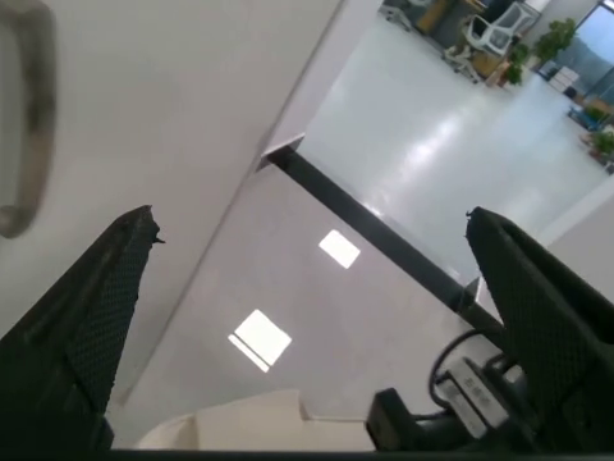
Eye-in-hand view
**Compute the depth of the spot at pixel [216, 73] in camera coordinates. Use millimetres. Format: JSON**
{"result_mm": 247}

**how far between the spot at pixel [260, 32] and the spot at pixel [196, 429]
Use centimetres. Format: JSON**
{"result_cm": 24.9}

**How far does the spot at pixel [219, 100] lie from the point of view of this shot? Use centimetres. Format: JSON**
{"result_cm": 26.9}

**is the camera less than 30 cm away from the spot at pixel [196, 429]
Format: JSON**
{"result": true}

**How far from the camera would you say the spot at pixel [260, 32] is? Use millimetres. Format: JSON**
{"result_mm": 250}

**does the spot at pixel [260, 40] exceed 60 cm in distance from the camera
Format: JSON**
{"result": false}

